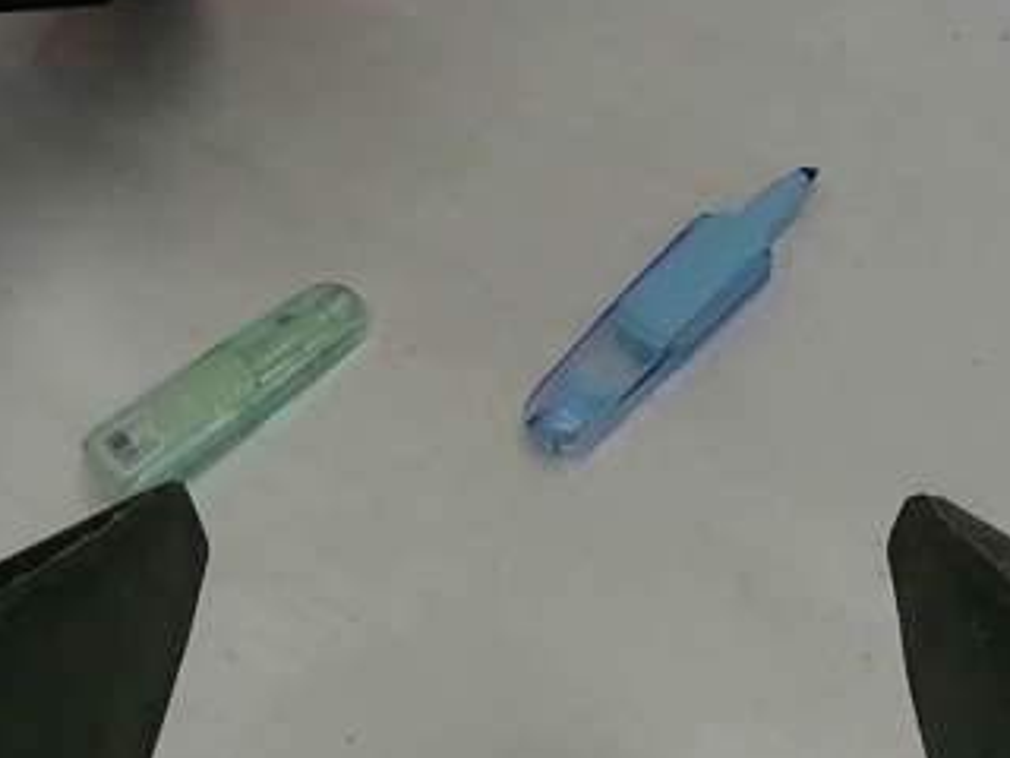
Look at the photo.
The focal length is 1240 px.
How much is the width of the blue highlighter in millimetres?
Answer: 25mm
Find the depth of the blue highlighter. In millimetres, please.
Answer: 340mm
